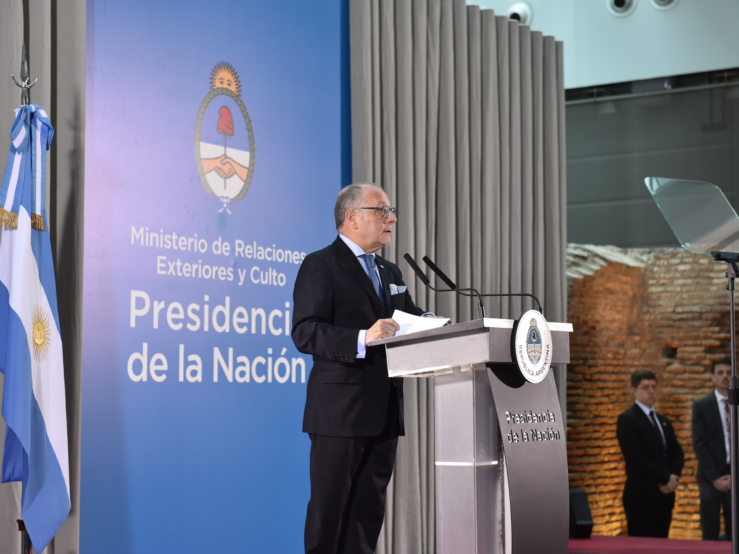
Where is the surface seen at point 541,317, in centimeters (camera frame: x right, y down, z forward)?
(49, 12, 232)

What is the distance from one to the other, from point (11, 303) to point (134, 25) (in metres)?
1.41

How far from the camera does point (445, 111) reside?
4.93 meters

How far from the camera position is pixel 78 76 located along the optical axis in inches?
125

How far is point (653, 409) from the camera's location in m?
5.96

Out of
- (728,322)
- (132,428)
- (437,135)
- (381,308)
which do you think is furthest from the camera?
(728,322)

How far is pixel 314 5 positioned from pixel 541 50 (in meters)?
2.05

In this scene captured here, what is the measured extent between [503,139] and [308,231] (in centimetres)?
178

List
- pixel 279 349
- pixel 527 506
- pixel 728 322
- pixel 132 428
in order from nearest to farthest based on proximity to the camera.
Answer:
pixel 527 506
pixel 132 428
pixel 279 349
pixel 728 322

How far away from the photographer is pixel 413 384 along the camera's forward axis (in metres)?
4.54

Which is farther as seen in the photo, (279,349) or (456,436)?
(279,349)

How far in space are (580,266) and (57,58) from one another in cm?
432

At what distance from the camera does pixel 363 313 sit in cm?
275

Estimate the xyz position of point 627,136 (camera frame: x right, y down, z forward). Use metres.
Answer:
(1.98, -1.08, 6.18)

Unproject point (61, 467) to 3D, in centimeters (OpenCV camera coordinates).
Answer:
(-105, 65, 278)

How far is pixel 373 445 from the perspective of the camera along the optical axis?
8.99 feet

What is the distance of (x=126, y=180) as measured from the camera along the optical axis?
340cm

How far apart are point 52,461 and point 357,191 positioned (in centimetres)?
139

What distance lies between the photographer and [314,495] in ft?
8.65

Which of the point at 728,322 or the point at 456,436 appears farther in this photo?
the point at 728,322

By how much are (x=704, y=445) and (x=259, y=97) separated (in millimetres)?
3960

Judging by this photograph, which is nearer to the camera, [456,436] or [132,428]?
[456,436]

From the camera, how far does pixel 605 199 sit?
246 inches
